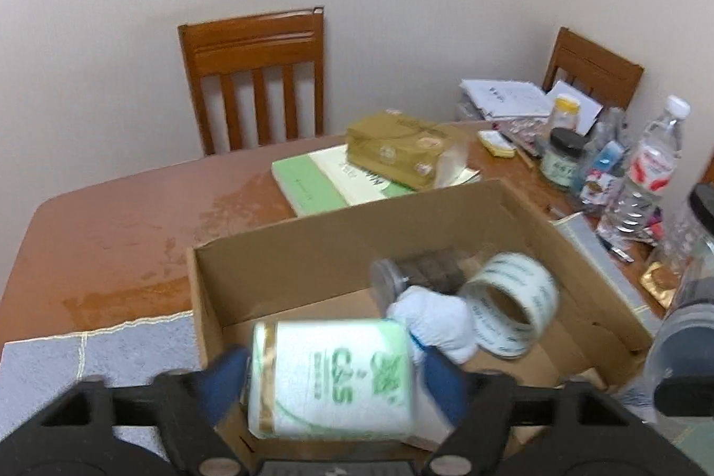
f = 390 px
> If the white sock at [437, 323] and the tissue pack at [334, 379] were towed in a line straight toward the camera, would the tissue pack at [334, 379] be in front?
yes
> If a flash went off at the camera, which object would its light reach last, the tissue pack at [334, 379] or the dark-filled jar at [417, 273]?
the dark-filled jar
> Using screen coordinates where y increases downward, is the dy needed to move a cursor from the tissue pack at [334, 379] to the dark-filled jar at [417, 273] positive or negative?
negative
